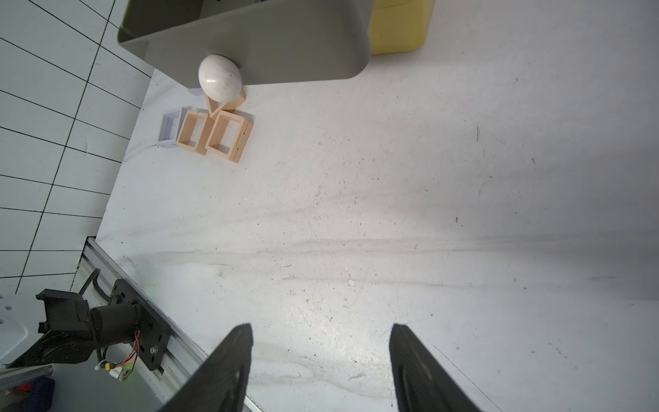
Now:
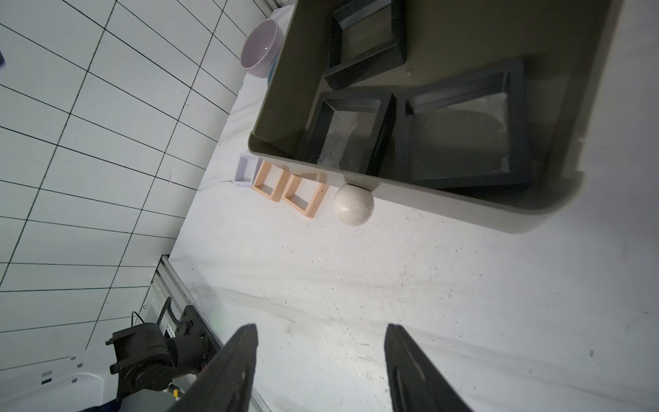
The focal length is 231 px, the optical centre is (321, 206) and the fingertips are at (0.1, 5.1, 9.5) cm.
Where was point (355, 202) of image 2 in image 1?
[221, 72]
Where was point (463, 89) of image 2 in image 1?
out of view
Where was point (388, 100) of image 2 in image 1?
out of view
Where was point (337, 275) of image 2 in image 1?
[261, 210]
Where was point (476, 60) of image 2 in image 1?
out of view
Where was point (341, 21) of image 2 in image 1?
out of view
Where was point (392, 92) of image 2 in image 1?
out of view
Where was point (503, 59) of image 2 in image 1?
out of view
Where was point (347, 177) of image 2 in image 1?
[208, 41]
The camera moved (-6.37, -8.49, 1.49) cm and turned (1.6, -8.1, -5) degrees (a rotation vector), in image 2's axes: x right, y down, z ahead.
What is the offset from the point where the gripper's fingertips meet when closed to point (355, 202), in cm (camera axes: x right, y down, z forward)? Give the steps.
Match in image 1: (221, 72)
Lens distortion: small
Corrected for the turn = (221, 72) rotated by (-1.6, 8.1, 5) degrees = (270, 80)
Shift in y = 80 - 202 = -122 px
Pixels from centre = 80 - 206 = -126 px
Depth = (focal length · move down - pixels from centre · move ahead) / shift = (231 · (-8.49) - (-126) · 1.49) / (-122) = (-1961.19 - (-187.74)) / (-122) = -1773.45 / (-122) = 14.5 cm
Right of the camera = (x - centre x) · depth / focal length = (355 - 321) · 14.5 / 231 = 2.1 cm
Down from the camera = (y - centre y) · depth / focal length = (202 - 206) · 14.5 / 231 = -0.3 cm
From the fingertips = (right, down, depth) - fingertips = (2.1, -0.3, 14.5) - (0.1, 5.1, 9.5) = (2.0, -5.4, 5.0) cm
Between the fingers? no
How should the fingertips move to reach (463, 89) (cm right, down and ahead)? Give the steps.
Match in image 1: out of view, so can't triangulate
Depth ≈ 13.2 cm
Right of the camera ≈ 8.2 cm
Down from the camera ≈ -6.3 cm
From the fingertips = (right, down, depth) - fingertips = (8.2, -6.3, 13.2) - (0.1, 5.1, 9.5) = (8.1, -11.4, 3.7) cm
Between the fingers? no
